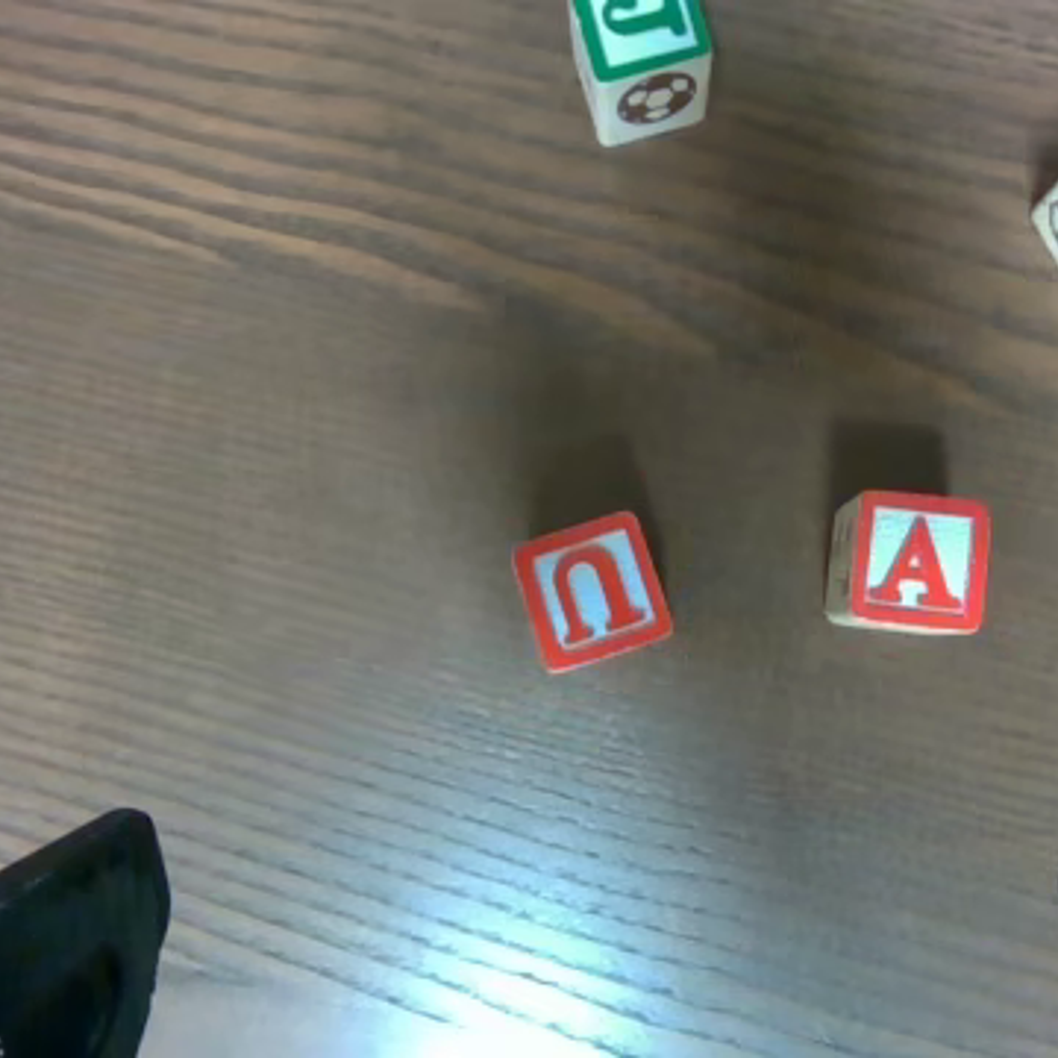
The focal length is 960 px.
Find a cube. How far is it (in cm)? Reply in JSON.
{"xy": [662, 74], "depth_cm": 23.4}
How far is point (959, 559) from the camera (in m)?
0.214
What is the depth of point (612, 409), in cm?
25.2
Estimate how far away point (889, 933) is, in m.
0.234
